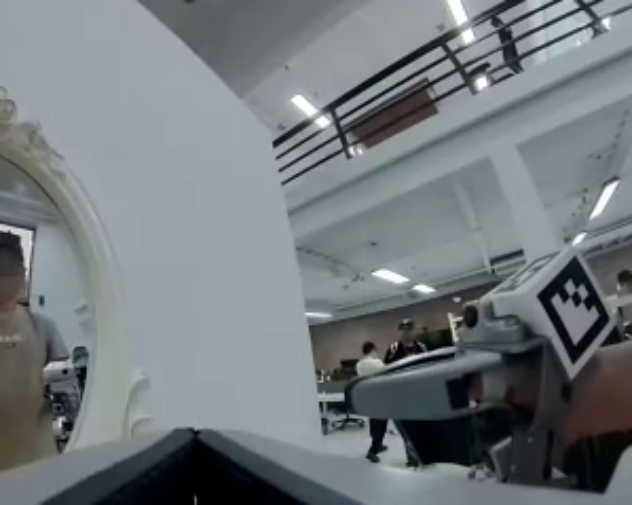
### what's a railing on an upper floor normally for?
It keeps people from falling over the edge.

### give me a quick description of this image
A tilted view of a large indoor workspace with an ornate-framed mirror on the left, a gripper-like device carrying a black and white square marker on the right, a railed upper level above, and people in the background.

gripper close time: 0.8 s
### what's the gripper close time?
0.8 s

### Estimate the distance between the camera and the railed mezzanine at (451, 58). Use mm. Number only.
2718

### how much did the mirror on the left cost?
Can't tell the mirror's price from a photo.

### Camera-to-surface at (51, 64) range in mm? Number only.
435

